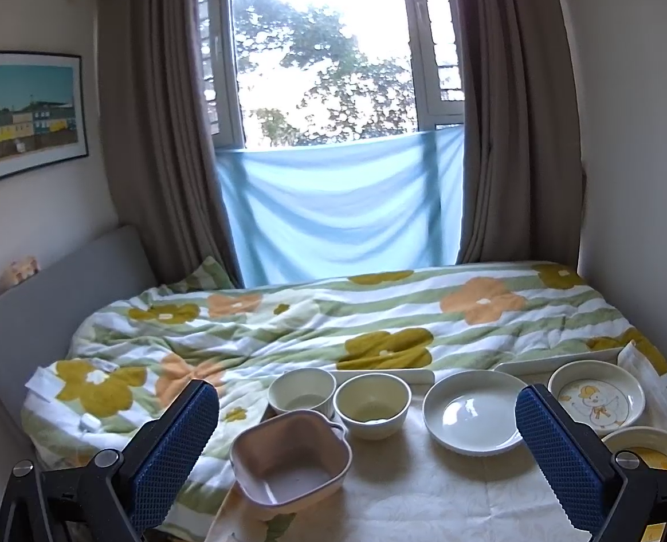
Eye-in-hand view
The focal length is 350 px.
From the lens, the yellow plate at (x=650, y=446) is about one foot away.
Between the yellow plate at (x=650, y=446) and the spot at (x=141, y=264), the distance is six feet.
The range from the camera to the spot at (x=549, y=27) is four feet.
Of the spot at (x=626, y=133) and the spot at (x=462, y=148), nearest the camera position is the spot at (x=626, y=133).
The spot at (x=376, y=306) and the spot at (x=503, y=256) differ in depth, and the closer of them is the spot at (x=376, y=306).
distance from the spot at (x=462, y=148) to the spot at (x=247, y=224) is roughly four feet
